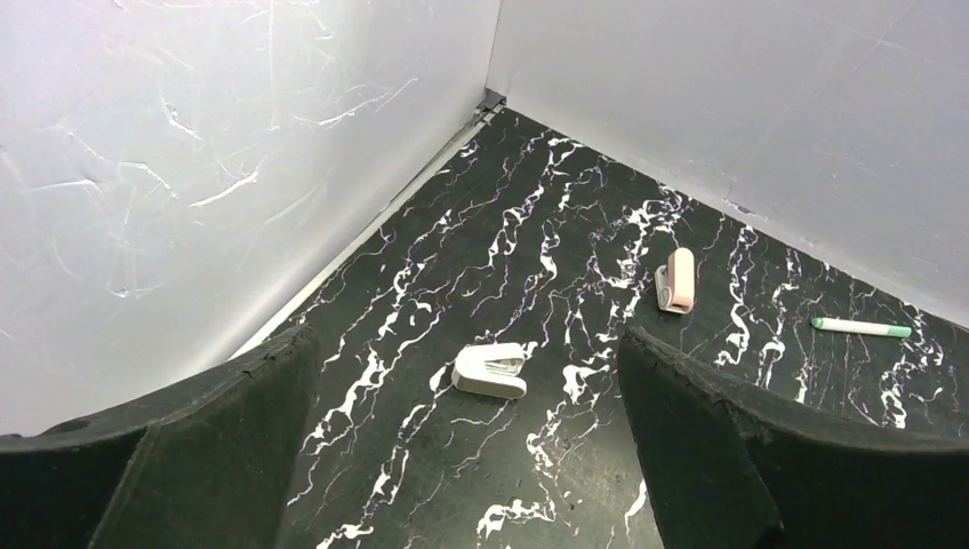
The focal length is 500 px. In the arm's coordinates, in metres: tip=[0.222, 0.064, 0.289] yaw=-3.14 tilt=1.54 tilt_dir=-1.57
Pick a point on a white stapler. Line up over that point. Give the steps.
White stapler: pixel (486, 363)
Going straight down, the gripper lands at: (407, 530)
Error right in the picture ≈ 0.055 m
Error up in the picture ≈ 0.131 m
Picture right, in the arm's axes = (cos(yaw), sin(yaw)) = (cos(-3.14), sin(-3.14)) = (-1.000, -0.002)
Picture up, in the arm's axes = (-sin(yaw), cos(yaw)) = (0.002, -1.000)
Move = error right × picture right + error up × picture up = 0.055 × (-1.000, -0.002) + 0.131 × (0.002, -1.000) = (-0.055, -0.131) m
New position = tip + move = (0.222, 0.064) + (-0.055, -0.131) = (0.167, -0.067) m
Distance to move = √((-0.055)² + (-0.131)²) = 0.142 m
Already lined up (within 0.02 m)? 0.142 ≥ 0.02, so no
